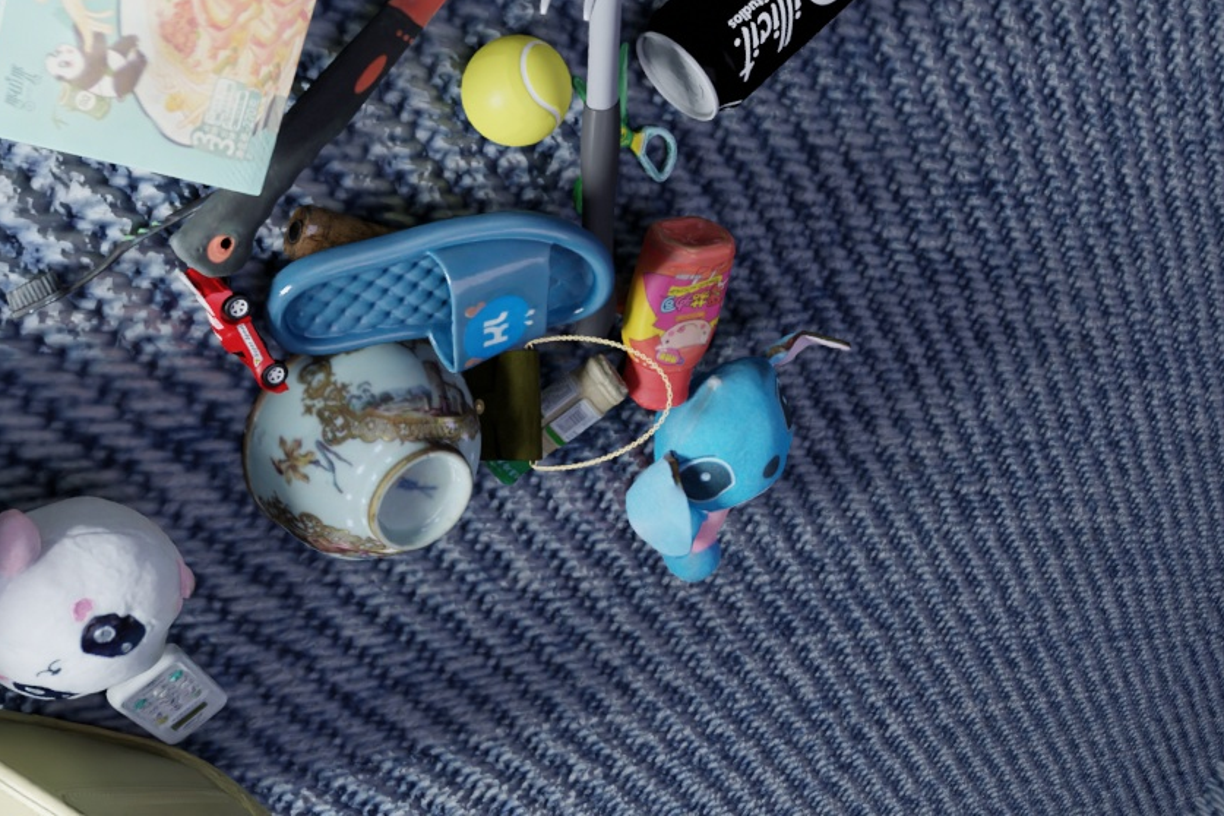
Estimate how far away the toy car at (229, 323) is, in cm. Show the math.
Edge pixels: (194, 269), (266, 390)
Actual size across the view ≈ 8.2 cm
Apparent size = √((266 − 194)² + (390 − 269)²) = 141 px
Focal length ≈ 1340 px
Distance = focal length × actual size ÷ apparent size = 1340 × 8.2 ÷ 141 = 77.9 cm
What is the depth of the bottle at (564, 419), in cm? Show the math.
Edge pixels: (486, 466), (616, 370)
Actual size across the view ≈ 11.2 cm
Apparent size = √((616 − 486)² + (466 − 370)²) = 162 px
Distance = focal length × actual size ÷ apparent size = 1340 × 11.2 ÷ 162 = 92.6 cm
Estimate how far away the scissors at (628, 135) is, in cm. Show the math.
Edge pixels: (626, 44), (581, 214)
Actual size across the view ≈ 11.7 cm
Apparent size = √((626 − 581)² + (214 − 44)²) = 176 px
Distance = focal length × actual size ÷ apparent size = 1340 × 11.7 ÷ 176 = 89.1 cm
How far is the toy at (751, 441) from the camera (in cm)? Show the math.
Edge pixels: (839, 339), (674, 575)
Actual size across the view ≈ 21.8 cm
Apparent size = √((839 − 674)² + (575 − 339)²) = 288 px
Distance = focal length × actual size ÷ apparent size = 1340 × 21.8 ÷ 288 = 101.4 cm
